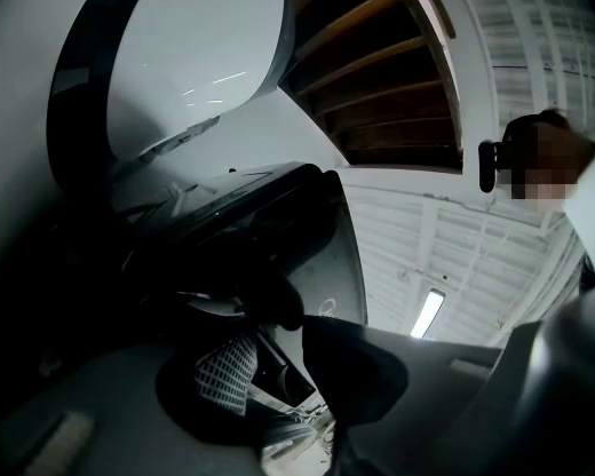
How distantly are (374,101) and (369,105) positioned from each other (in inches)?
2.71

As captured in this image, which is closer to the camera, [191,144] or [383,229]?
[191,144]

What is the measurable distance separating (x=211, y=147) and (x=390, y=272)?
2988mm

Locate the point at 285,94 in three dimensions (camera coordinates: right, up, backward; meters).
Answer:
(-0.086, 1.341, -1.316)

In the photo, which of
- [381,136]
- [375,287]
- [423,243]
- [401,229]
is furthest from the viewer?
[375,287]

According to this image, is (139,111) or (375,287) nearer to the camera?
(139,111)

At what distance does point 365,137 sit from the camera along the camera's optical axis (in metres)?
1.540

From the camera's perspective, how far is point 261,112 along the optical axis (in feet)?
4.233

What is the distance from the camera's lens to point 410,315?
2.444 metres

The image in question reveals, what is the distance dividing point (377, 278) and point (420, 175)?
2181 millimetres

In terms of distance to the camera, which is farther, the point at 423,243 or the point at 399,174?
the point at 423,243

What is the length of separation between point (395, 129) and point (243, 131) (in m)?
1.325

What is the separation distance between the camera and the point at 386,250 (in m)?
2.516

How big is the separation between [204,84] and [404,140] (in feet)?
5.373

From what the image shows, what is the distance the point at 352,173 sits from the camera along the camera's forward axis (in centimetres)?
192.7

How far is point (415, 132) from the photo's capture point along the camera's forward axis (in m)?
1.135

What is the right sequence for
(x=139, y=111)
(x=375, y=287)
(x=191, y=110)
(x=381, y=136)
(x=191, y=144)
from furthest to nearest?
(x=375, y=287), (x=381, y=136), (x=191, y=144), (x=191, y=110), (x=139, y=111)

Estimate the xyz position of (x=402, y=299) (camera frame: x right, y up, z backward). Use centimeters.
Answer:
(184.4, -107.0, -272.2)

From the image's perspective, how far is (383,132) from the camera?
135.8cm

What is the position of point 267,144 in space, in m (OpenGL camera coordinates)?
(-0.270, 0.868, -1.453)

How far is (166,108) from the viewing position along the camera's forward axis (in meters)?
0.170

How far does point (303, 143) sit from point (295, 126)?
0.197 metres

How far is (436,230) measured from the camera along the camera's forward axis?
5.510ft
